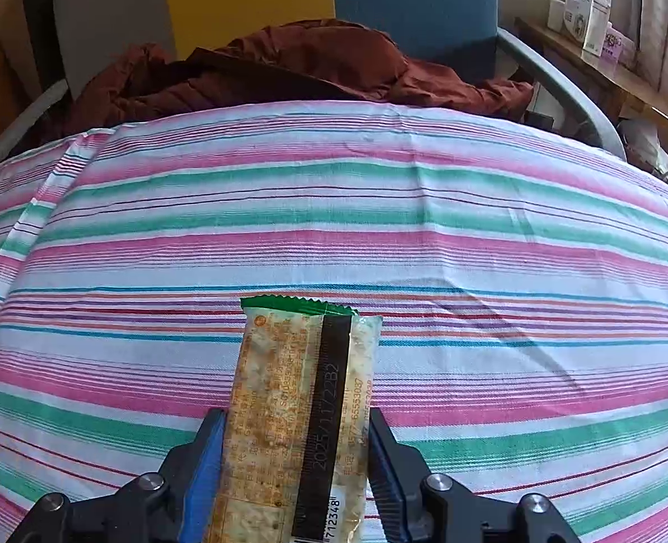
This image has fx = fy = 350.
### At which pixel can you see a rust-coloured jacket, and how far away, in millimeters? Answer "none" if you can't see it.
column 301, row 68, 361 mm

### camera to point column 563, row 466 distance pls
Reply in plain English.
From the lens, point column 563, row 466 is about 120 mm away.

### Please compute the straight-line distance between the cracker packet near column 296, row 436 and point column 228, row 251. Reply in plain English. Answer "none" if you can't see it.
Measured point to point, the cracker packet near column 296, row 436 and point column 228, row 251 are 125 mm apart.

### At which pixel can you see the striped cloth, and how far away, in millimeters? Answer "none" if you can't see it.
column 357, row 202, 216 mm

